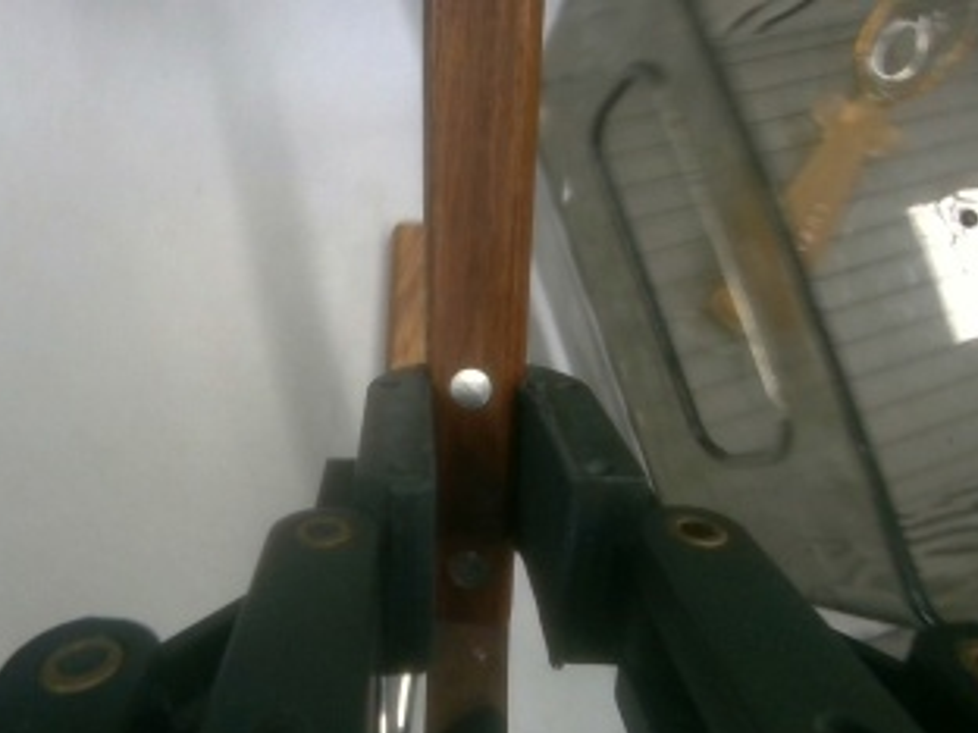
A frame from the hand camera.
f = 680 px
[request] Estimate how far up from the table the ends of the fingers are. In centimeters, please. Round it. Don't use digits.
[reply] Seven centimetres.
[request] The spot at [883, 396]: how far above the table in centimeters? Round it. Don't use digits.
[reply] Zero centimetres.
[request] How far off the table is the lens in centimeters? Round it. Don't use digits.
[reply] Eighteen centimetres.
